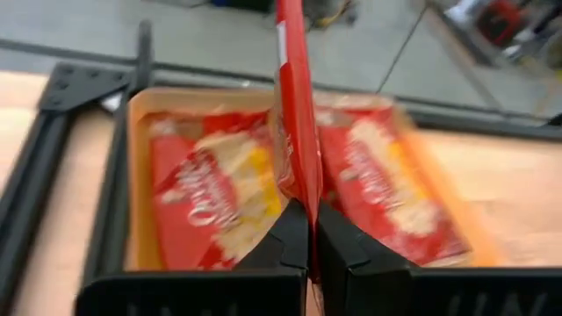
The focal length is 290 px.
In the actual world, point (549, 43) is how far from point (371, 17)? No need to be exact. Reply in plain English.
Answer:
The distance separating point (549, 43) and point (371, 17) is roughly 237 cm.
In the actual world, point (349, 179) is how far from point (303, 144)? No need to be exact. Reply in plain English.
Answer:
The distance separating point (349, 179) and point (303, 144) is roughly 14 cm.
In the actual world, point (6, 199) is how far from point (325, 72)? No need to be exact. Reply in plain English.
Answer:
The distance separating point (6, 199) and point (325, 72) is roughly 203 cm.
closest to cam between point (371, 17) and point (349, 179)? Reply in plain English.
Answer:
When point (371, 17) and point (349, 179) are compared by distance to the camera, the closer is point (349, 179).
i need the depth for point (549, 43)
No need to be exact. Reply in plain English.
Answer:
From the lens, point (549, 43) is about 342 cm away.
